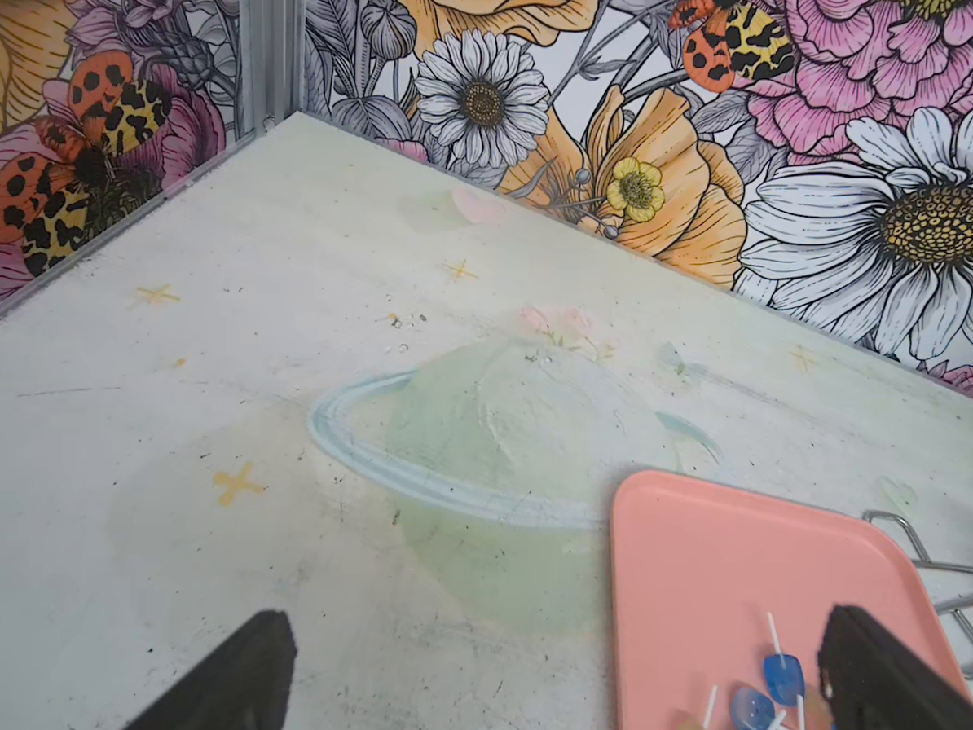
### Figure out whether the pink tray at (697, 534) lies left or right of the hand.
Right.

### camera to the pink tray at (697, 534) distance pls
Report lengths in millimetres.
~343 mm.

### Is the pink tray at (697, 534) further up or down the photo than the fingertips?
Up.

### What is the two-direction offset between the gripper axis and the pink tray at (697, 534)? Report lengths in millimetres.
Right: 83 mm, down: 172 mm.

